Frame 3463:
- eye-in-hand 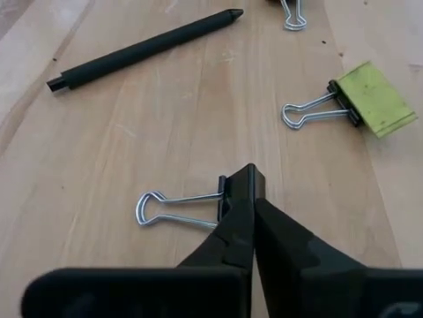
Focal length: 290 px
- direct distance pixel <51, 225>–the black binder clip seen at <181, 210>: 2.2 in.
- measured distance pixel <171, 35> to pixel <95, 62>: 2.1 in.
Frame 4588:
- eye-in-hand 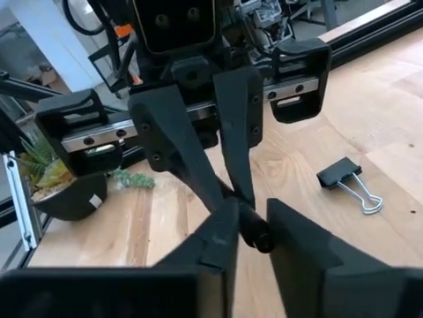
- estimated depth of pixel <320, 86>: 7.5 in.
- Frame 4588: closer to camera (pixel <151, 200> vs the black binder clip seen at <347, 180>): The black binder clip seen at <347, 180>.
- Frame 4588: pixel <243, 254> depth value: 9.3 in.
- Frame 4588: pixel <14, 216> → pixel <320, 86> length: 21.2 in.
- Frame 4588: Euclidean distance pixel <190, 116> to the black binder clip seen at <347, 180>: 6.1 in.
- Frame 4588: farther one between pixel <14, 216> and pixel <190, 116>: Pixel <14, 216>.
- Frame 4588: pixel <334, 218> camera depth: 8.8 in.
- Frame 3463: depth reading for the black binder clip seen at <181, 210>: 5.1 in.
